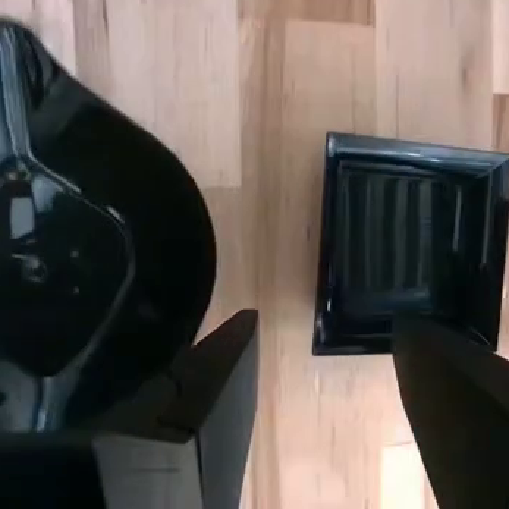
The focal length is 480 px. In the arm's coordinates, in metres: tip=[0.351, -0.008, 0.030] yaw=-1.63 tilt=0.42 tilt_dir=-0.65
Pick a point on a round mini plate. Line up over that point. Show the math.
Round mini plate: pixel (2, 260)
Going straight down, the gripper lands at: (293, 304)
Offset right in the picture ≈ -0.076 m
Offset up in the picture ≈ 0.014 m
Picture right, in the arm's axes = (cos(yaw), sin(yaw)) = (cos(-1.63), sin(-1.63)) = (-0.059, -0.998)
Picture up, in the arm's axes = (-sin(yaw), cos(yaw)) = (0.998, -0.059)
Move = offset right × picture right + offset up × picture up = -0.076 × (-0.059, -0.998) + 0.014 × (0.998, -0.059) = (0.018, 0.075) m
New position = tip + move = (0.351, -0.008) + (0.018, 0.075) = (0.369, 0.067) m
Length of the move = √(0.018² + 0.075²) = 0.077 m
Lined up before the move (within 0.02 m)? 0.077 ≥ 0.02, so no
